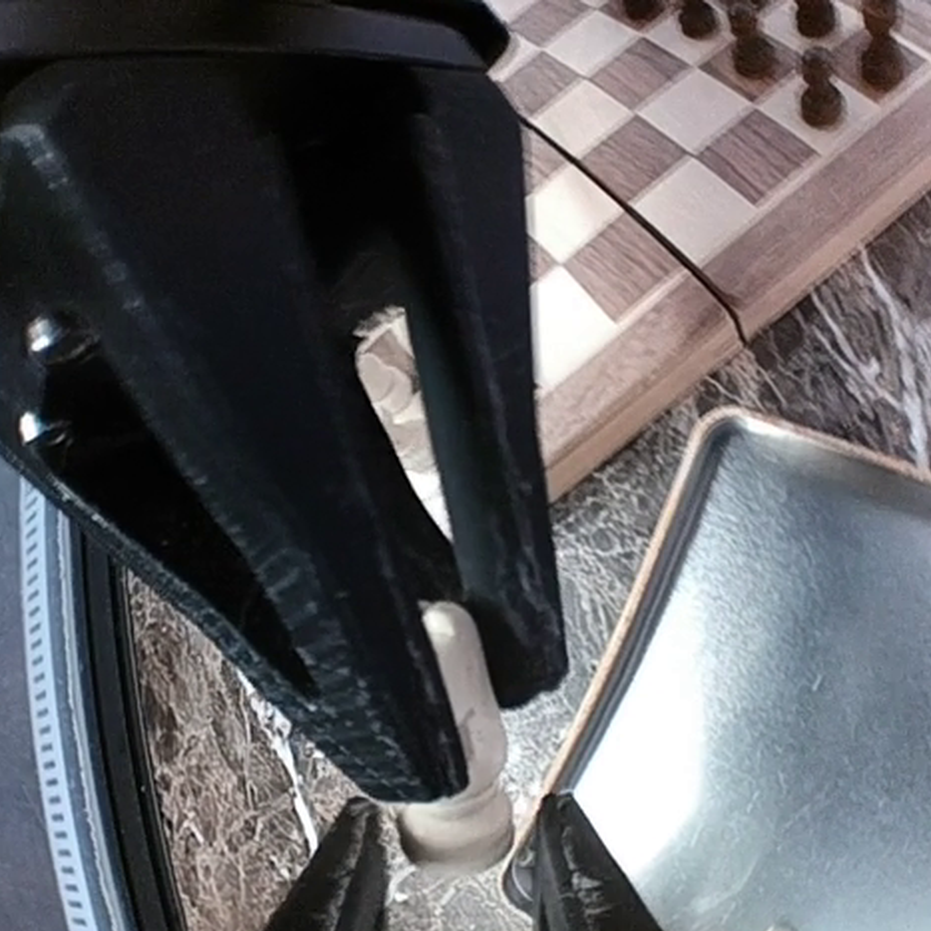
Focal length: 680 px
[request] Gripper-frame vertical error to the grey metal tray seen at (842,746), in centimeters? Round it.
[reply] Move the gripper 5 cm down.
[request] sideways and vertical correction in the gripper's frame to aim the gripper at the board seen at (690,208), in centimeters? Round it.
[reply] The gripper should go 7 cm to the right and 8 cm up.
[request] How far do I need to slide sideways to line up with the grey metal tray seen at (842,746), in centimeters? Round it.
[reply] It comes to 11 cm to the right.
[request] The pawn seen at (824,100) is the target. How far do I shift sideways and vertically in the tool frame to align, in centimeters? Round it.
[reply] Aligning the claw with the pawn seen at (824,100) in gripper coordinates takes 11 cm to the right and 12 cm up.
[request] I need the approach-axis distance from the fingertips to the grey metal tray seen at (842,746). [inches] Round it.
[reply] Estimated 2 in.
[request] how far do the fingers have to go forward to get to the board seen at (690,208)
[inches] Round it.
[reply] 6 in forward.
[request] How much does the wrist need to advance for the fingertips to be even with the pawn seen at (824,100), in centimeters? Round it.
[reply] Approx. 14 cm.
